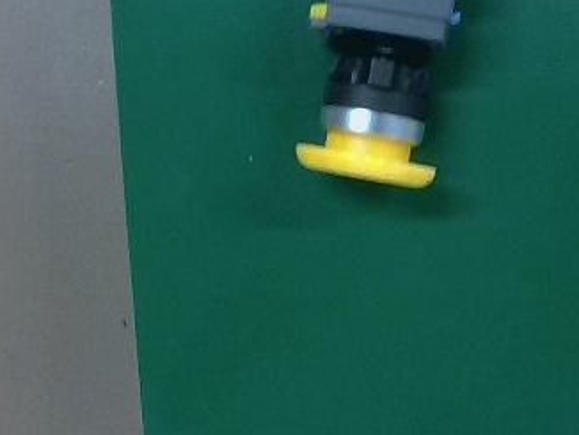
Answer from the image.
Q: Depth to the spot at (452, 205), please. Answer in inches.
A: roughly 9 inches
Q: Which of the spot at (59, 208) or the spot at (265, 210) is the shorter distance from the camera?
A: the spot at (265, 210)
Q: Let me know the depth of the spot at (116, 425). Answer in inches.
A: roughly 13 inches
